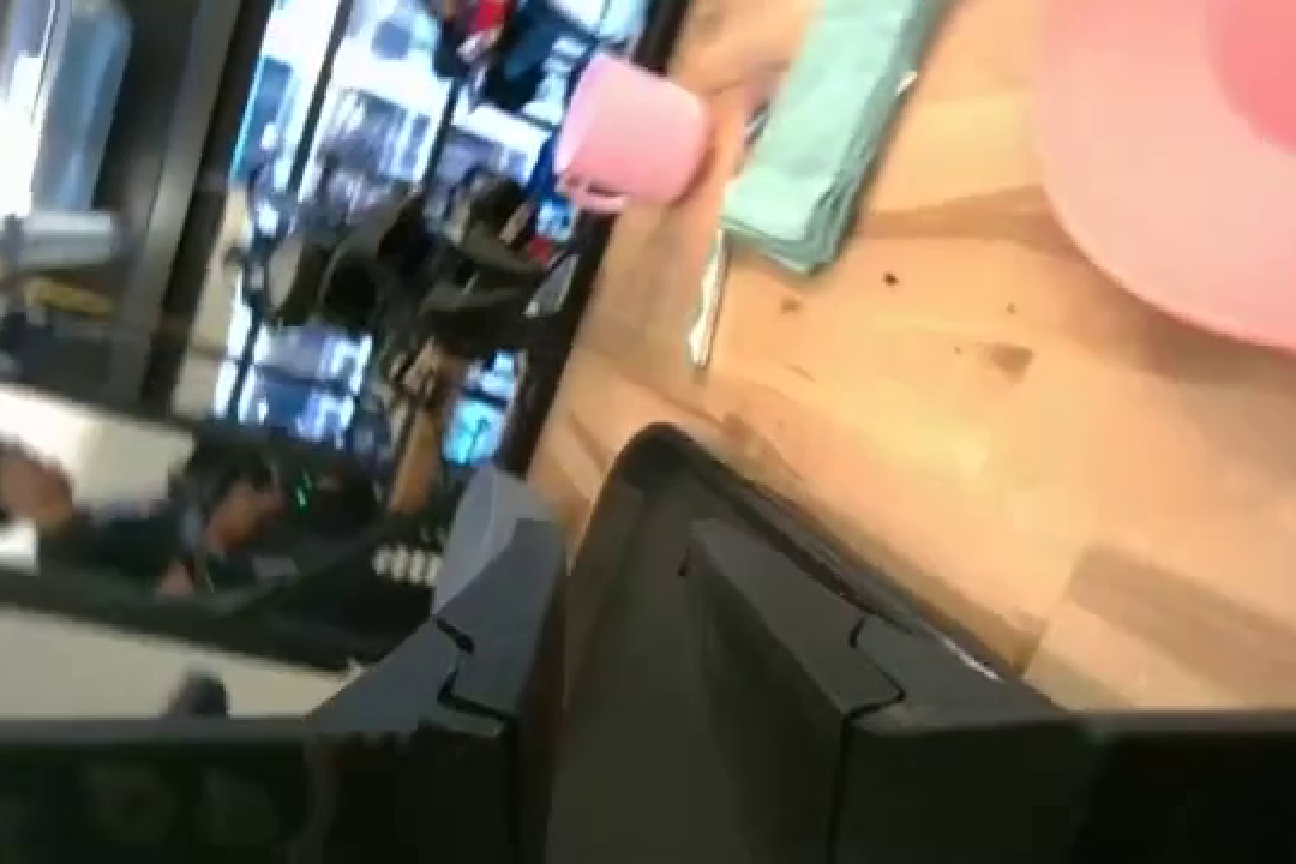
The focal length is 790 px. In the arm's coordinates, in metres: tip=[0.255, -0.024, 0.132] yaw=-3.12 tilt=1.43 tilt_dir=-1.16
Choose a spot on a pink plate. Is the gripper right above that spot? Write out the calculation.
Pink plate: pixel (1186, 85)
Spot straight below the gripper: right of the picture
Gap right in the picture ≈ 0.064 m (measured parallel to the ground, though from here the point appears left of the landing spot)
Gap up in the picture ≈ 0.154 m
Picture right, in the arm's axes = (cos(yaw), sin(yaw)) = (cos(-3.12), sin(-3.12)) = (-1.000, -0.022)
Picture up, in the arm's axes = (-sin(yaw), cos(yaw)) = (0.022, -1.000)
Move = gap right * picture right + gap up * picture up = 0.064 * (-1.000, -0.022) + 0.154 * (0.022, -1.000) = (-0.061, -0.155) m
New position = tip + move = (0.255, -0.024) + (-0.061, -0.155) = (0.194, -0.179) m
Length of the move = sqrt((-0.061)^2 + (-0.155)^2) = 0.167 m
Lined up (within 0.02 m)? 0.167 >= 0.02, so no
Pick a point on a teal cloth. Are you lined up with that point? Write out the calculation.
Teal cloth: pixel (793, 193)
Spot straight below the gripper: right of the picture
Gap right in the picture ≈ -0.053 m
Gap up in the picture ≈ 0.289 m
Picture right, in the arm's axes = (cos(yaw), sin(yaw)) = (cos(-3.12), sin(-3.12)) = (-1.000, -0.022)
Picture up, in the arm's axes = (-sin(yaw), cos(yaw)) = (0.022, -1.000)
Move = gap right * picture right + gap up * picture up = -0.053 * (-1.000, -0.022) + 0.289 * (0.022, -1.000) = (0.059, -0.288) m
New position = tip + move = (0.255, -0.024) + (0.059, -0.288) = (0.314, -0.312) m
Length of the move = sqrt(0.059^2 + (-0.288)^2) = 0.294 m
Lined up (within 0.02 m)? 0.294 >= 0.02, so no
